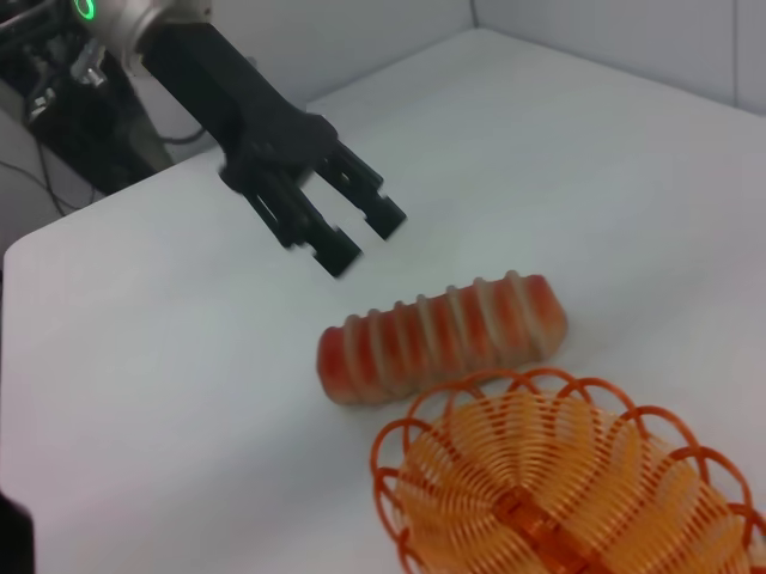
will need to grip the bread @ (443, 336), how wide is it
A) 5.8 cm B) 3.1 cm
A

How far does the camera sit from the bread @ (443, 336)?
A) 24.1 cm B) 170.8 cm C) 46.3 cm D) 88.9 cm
C

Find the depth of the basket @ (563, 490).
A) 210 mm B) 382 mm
B

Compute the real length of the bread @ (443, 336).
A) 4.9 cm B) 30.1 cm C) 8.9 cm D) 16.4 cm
D

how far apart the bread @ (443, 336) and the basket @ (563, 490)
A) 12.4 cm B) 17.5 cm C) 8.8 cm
A

